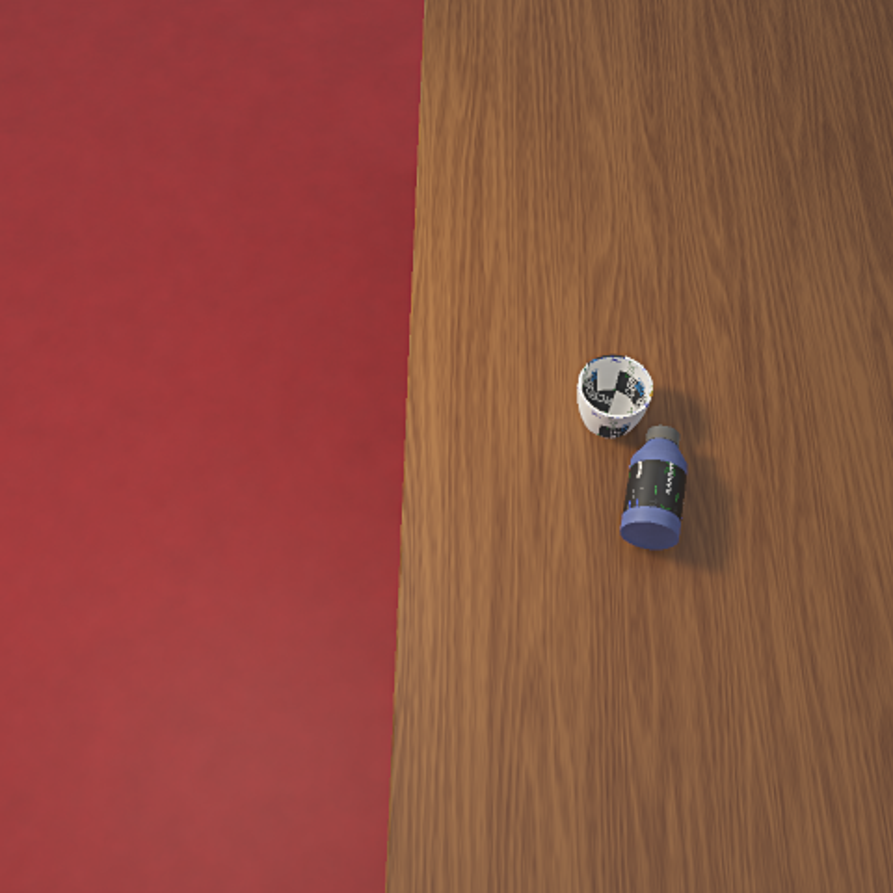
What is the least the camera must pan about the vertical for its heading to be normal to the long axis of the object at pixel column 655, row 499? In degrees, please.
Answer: 78
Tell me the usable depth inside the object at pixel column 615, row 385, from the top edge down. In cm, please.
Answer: 4.5
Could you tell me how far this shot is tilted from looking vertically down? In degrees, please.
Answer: 30
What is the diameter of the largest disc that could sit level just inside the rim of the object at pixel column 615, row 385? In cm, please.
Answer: 6.3
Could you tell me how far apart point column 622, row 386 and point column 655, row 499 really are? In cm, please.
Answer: 14.5
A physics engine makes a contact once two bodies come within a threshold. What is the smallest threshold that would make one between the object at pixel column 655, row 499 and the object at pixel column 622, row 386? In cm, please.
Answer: 1.2
